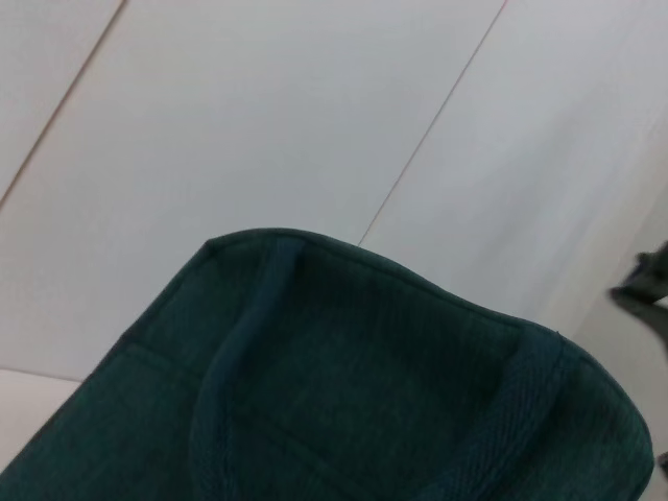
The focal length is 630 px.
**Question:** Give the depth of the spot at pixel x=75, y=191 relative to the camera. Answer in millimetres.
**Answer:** 426 millimetres.

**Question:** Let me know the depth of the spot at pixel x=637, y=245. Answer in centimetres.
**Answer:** 151.1 centimetres.

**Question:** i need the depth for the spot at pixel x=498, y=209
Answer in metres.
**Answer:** 0.899 metres.

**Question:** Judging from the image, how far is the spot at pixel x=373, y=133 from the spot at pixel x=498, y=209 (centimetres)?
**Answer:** 34.4 centimetres.

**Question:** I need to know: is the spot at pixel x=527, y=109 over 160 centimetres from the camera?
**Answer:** No.

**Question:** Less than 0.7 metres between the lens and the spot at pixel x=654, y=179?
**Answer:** No.

